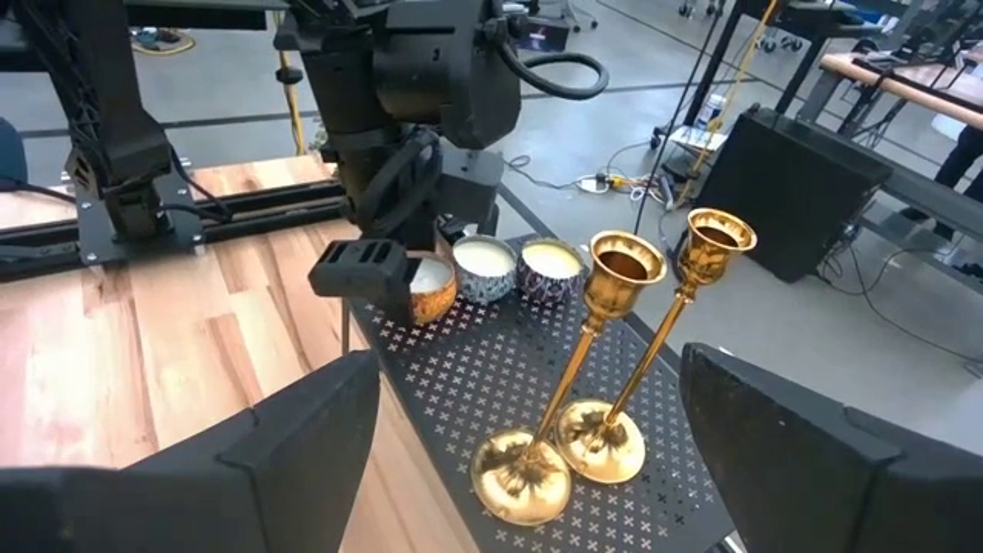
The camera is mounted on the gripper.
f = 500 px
How far off is the shiny brass candlestick @ (x=599, y=435) from the fingertips in each gripper direction?

68 millimetres to the right / 169 millimetres down / 192 millimetres forward

The black perforated stand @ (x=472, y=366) closer than 600 millimetres to the fingertips?

Yes

